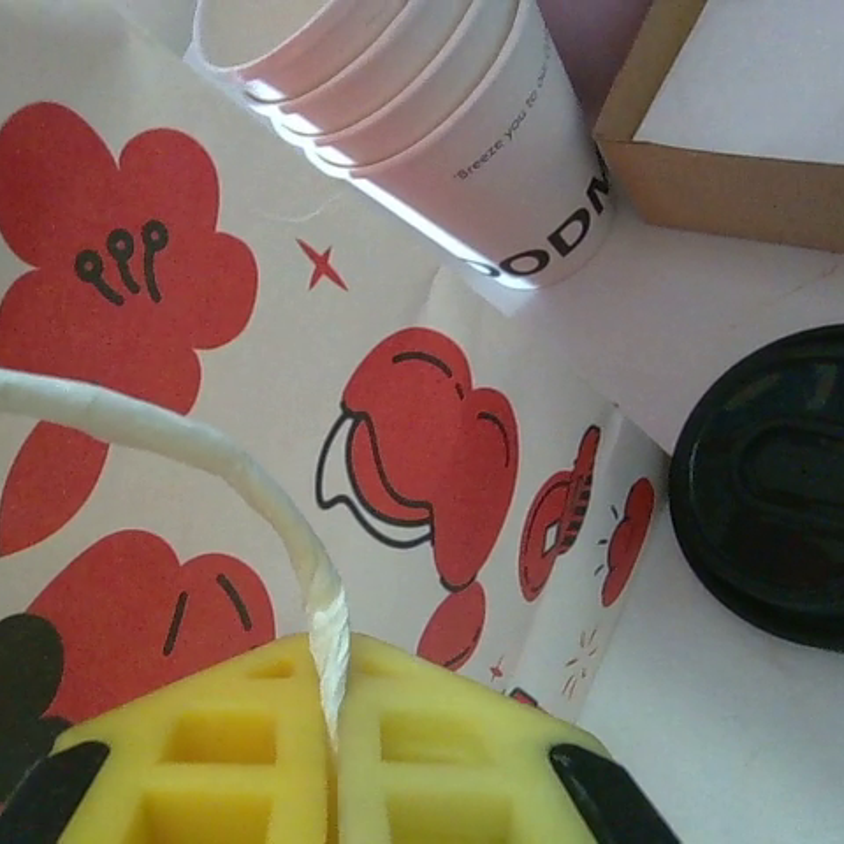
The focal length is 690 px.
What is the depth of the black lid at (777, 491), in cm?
19.6
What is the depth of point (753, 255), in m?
0.23
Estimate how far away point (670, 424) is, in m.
0.24
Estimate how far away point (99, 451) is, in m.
0.09
